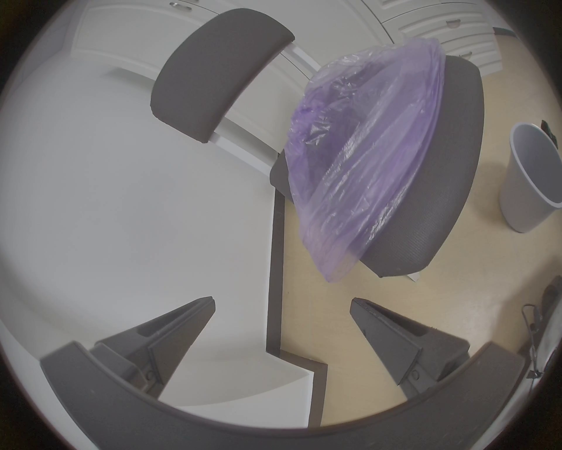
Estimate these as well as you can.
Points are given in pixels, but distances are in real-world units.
Straight-line distance, pixel (274, 199) to pixel (412, 255): 37.0 inches.
When pixel (412, 255) and pixel (274, 199) are compared by camera distance, the farther is pixel (274, 199).
The distance between the lens and pixel (151, 170) is 21.1 inches.
Pixel (246, 100) appears at a camera distance of 22.4 inches.
Along the camera's viewing axis, pixel (314, 206) is 6.0 inches out.
Of pixel (230, 205) and pixel (317, 345), nearest the camera position is pixel (317, 345).
Measured point to point, pixel (246, 100) and pixel (317, 345) are 44.7 inches apart.
The straight-line distance between pixel (151, 170) and pixel (230, 205) is 16.8 inches.
